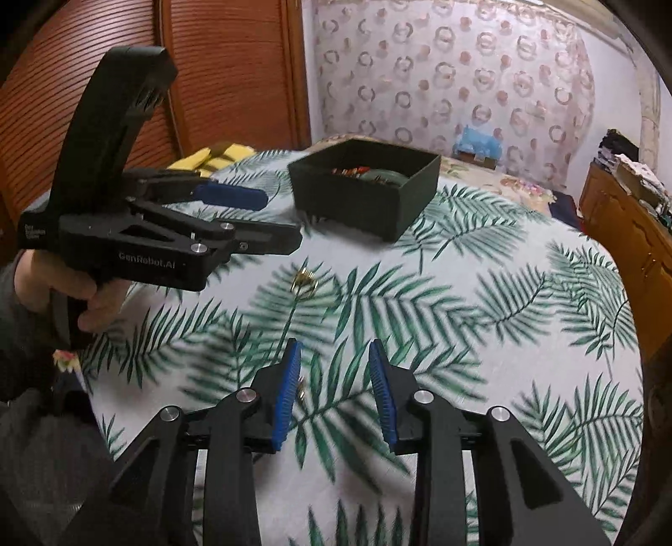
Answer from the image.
camera depth of the spot at (397, 95) - 163.0 centimeters
the spot at (275, 397) distance from lens - 8.0 centimeters
the spot at (522, 257) camera depth - 21.0 centimeters
the spot at (193, 174) depth from viewpoint - 17.7 centimeters
lens-to-spot at (173, 346) distance - 16.3 centimeters
the spot at (275, 397) to the spot at (173, 346) dist - 13.1 centimeters
